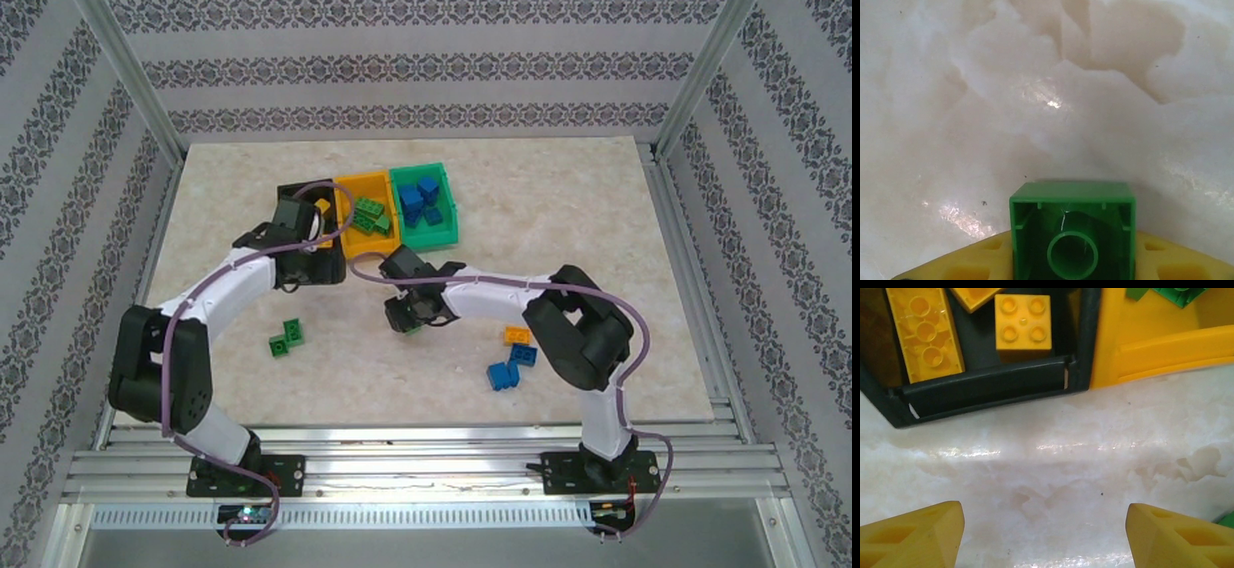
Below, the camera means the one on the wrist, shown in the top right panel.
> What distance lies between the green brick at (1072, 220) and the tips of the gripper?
17 millimetres
